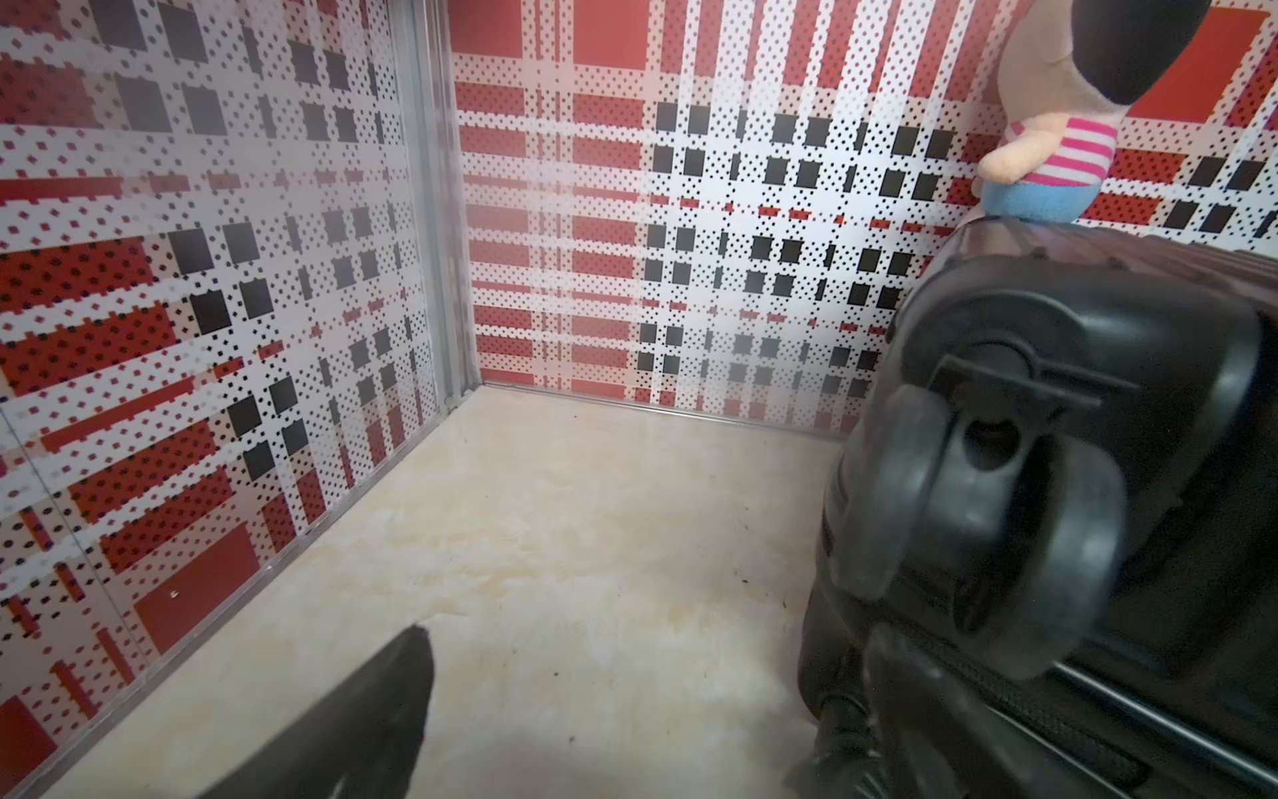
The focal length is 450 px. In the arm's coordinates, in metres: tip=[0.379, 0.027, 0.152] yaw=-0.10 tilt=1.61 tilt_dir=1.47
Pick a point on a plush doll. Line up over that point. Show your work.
Plush doll: at (1089, 54)
Going straight down, the gripper lands: below the image
Offset right in the image ≈ 0.276 m
Offset up in the image ≈ 0.280 m
Image right, in the arm's axes = (cos(yaw), sin(yaw)) = (cos(-0.10), sin(-0.10)) = (0.995, -0.100)
Image up, in the arm's axes = (-sin(yaw), cos(yaw)) = (0.100, 0.995)
Move = offset right * image right + offset up * image up = 0.276 * (0.995, -0.100) + 0.280 * (0.100, 0.995) = (0.303, 0.251) m
New position = tip + move = (0.379, 0.027) + (0.303, 0.251) = (0.682, 0.278) m
Distance to move = sqrt(0.303^2 + 0.251^2) = 0.393 m
Lined up already (within 0.02 m)? 0.393 >= 0.02, so no
